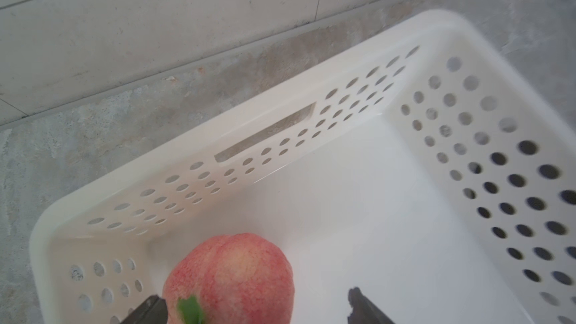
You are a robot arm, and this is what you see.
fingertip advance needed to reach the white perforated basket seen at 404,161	3.9 in
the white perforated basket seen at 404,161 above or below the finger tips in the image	Above
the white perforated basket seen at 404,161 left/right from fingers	Right 4.5 in
